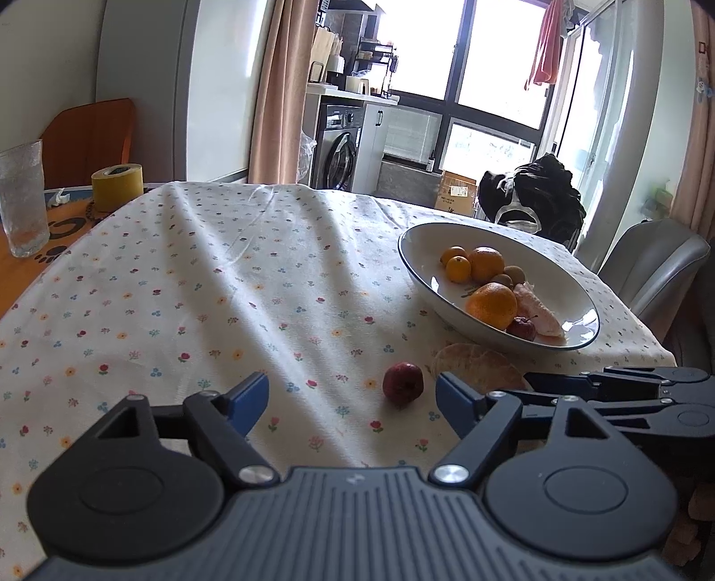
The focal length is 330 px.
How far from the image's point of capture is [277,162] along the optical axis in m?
1.17

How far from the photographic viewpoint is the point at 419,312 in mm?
276

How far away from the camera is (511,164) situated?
96.12 inches

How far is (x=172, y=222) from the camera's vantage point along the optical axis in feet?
1.08

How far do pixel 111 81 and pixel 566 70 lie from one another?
2.50 meters

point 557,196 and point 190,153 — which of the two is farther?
point 557,196

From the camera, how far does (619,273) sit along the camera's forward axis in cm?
96.8

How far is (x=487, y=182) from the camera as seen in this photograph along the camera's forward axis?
1.15 meters

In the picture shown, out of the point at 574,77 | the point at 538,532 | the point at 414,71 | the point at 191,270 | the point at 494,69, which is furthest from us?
the point at 414,71

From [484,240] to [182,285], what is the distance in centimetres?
32.1

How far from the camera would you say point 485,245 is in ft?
1.19

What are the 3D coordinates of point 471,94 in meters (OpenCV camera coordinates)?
(0.967, -1.677, 2.251)

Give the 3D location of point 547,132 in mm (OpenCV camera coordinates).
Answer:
(1530, -1308, 2071)

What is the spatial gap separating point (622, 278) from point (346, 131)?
1631 millimetres

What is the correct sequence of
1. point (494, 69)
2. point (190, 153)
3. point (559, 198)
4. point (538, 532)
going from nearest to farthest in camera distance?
point (538, 532)
point (190, 153)
point (559, 198)
point (494, 69)

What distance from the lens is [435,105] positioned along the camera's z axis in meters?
2.40

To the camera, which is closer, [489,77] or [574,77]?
[574,77]

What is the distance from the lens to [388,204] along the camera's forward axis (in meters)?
0.50

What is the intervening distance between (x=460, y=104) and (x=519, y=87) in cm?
54.0

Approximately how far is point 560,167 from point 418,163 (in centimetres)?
181.2

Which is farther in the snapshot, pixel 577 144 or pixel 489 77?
pixel 489 77

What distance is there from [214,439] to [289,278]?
0.22m

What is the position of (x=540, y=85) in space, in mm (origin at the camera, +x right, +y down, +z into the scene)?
(1243, -1423, 1623)
